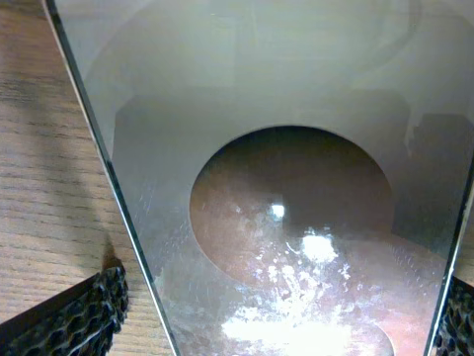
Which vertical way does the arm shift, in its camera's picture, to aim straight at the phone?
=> up
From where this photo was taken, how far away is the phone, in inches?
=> 2.6 in
